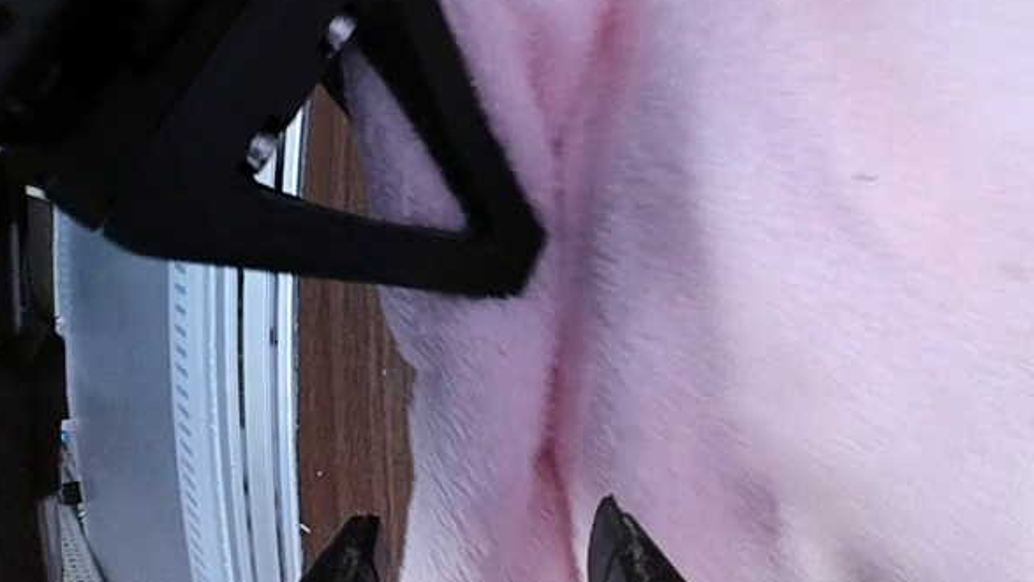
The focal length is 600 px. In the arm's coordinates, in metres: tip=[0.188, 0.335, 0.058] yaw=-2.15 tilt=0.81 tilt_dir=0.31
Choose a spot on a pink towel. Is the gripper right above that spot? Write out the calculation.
Pink towel: pixel (758, 82)
Where the gripper would land: (595, 481)
Error right in the picture: about 0.038 m
Error up in the picture: about 0.080 m
Picture right, in the arm's axes = (cos(yaw), sin(yaw)) = (cos(-2.15), sin(-2.15)) = (-0.547, -0.837)
Picture up, in the arm's axes = (-sin(yaw), cos(yaw)) = (0.837, -0.547)
Move = error right * picture right + error up * picture up = 0.038 * (-0.547, -0.837) + 0.080 * (0.837, -0.547) = (0.046, -0.076) m
New position = tip + move = (0.188, 0.335) + (0.046, -0.076) = (0.234, 0.259) m
Distance to move = sqrt(0.046^2 + (-0.076)^2) = 0.089 m
Lined up (within 0.02 m)? 0.089 >= 0.02, so no
